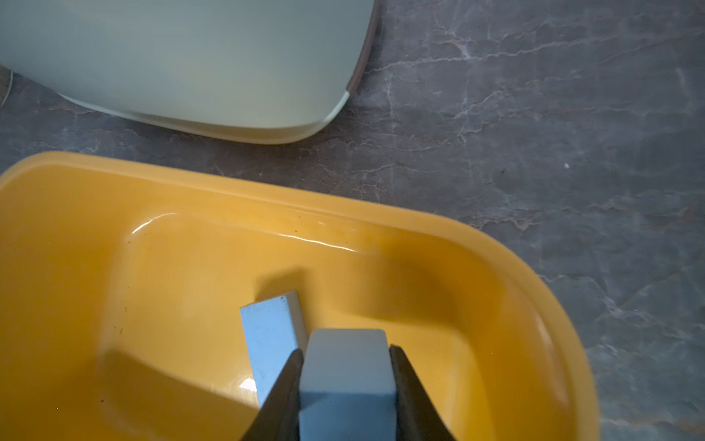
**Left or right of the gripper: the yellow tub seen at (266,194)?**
Looks like left.

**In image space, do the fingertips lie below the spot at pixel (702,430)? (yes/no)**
No.

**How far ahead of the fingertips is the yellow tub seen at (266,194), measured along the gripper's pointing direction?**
1.5 cm in the pointing direction.

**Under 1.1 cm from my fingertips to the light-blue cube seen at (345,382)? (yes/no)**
No

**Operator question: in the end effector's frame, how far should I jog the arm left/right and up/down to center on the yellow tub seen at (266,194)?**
It's 2.7 cm left and 5.8 cm up.

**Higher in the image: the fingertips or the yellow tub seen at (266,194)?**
The yellow tub seen at (266,194) is higher in the image.

